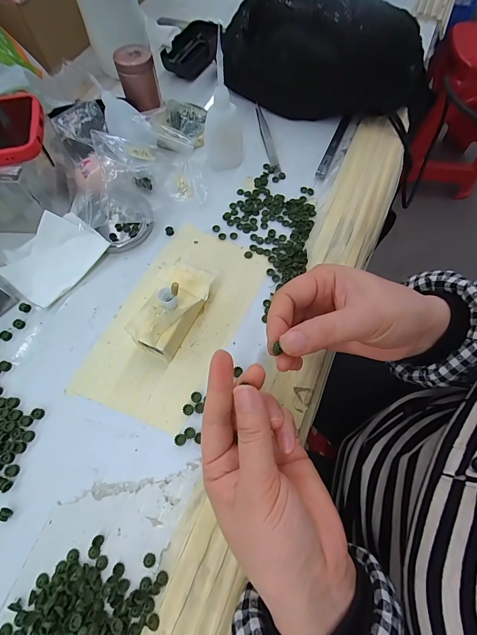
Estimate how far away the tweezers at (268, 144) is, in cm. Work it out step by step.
Edge pixels: (256, 104), (278, 176)
Physical size parallel to the image plane ≈ 9.5 cm
Size in pixels = √((278 - 256)² + (176 - 104)²) = 75 px
Focal length ≈ 300 px
Distance = focal length × physical size / size in pixels = 300 × 9.5 / 75 = 38.0 cm
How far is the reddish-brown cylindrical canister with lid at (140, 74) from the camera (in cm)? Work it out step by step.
Edge pixels: (129, 45), (145, 111)
Physical size parallel to the image plane ≈ 8.4 cm
Size in pixels = √((145 - 129)² + (111 - 45)²) = 68 px
Distance = focal length × physical size / size in pixels = 300 × 8.4 / 68 = 37.1 cm
